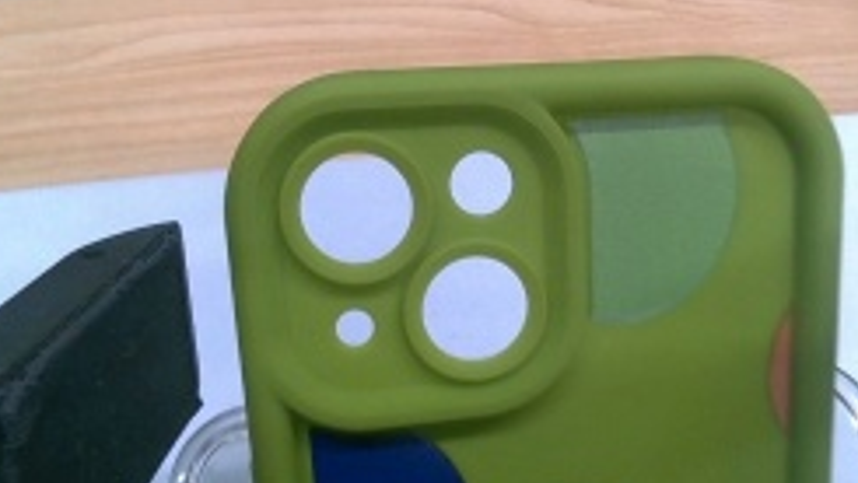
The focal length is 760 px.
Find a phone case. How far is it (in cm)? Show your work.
Location: (534, 236)
Edge pixels: (243, 362), (831, 362)
Size in the image = 831 - 243 = 588 px
Physical size ≈ 7.6 cm
Depth = focal length * physical size / size in the image = 760 * 7.6 / 588 = 9.8 cm
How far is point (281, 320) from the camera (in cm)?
9.4
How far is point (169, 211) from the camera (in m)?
0.204
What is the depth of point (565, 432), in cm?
10.0
